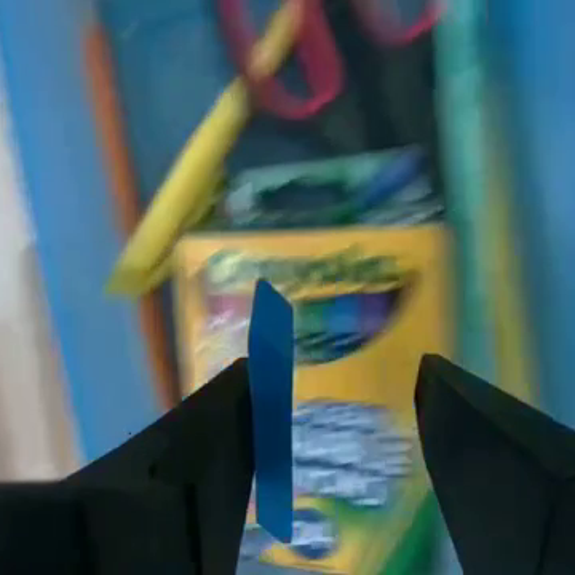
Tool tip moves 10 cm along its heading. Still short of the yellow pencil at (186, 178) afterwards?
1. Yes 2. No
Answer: 2. No
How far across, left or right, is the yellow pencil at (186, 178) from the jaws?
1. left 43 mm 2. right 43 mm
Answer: 1. left 43 mm
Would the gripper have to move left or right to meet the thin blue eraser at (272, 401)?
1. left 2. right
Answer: 1. left
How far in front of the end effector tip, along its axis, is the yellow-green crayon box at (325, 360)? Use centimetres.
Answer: 2.4 cm.
